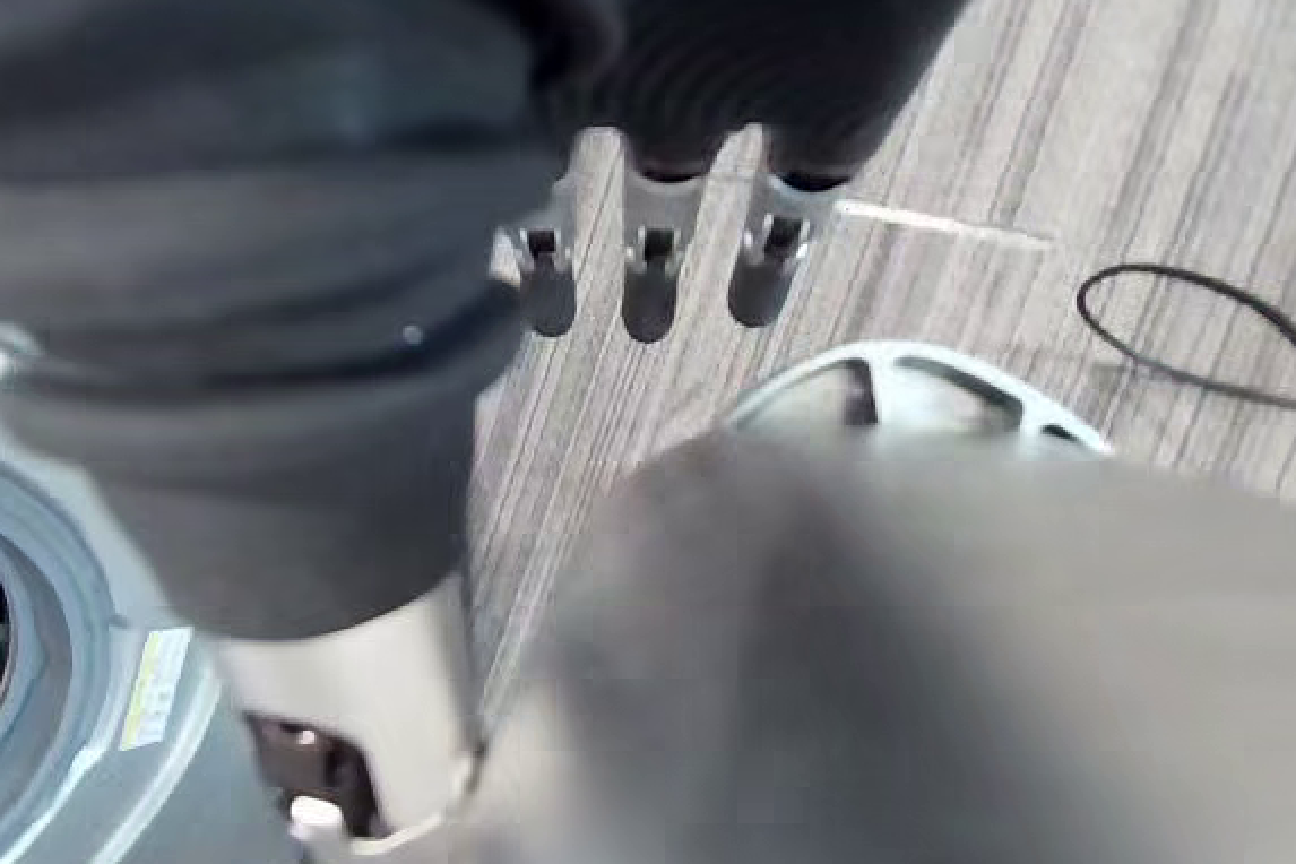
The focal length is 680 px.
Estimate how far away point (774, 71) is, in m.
0.066
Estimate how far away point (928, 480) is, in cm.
11.5
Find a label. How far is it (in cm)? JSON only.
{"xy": [163, 652], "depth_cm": 48.4}
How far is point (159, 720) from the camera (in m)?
0.495
